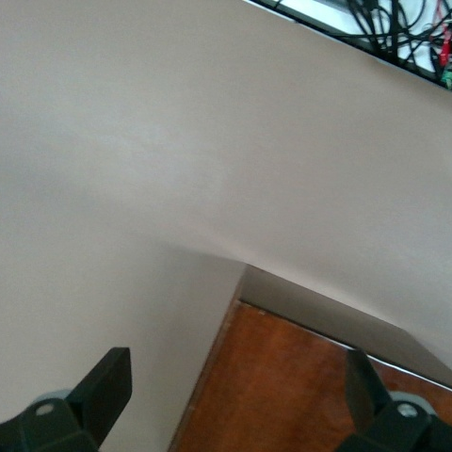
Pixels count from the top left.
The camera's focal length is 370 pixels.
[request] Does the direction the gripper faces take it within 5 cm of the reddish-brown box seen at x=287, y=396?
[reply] No
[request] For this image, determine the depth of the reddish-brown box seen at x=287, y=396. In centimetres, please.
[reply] About 34.1 cm
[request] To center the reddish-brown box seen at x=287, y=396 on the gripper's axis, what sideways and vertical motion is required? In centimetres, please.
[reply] 3.5 cm to the right, 10.9 cm down
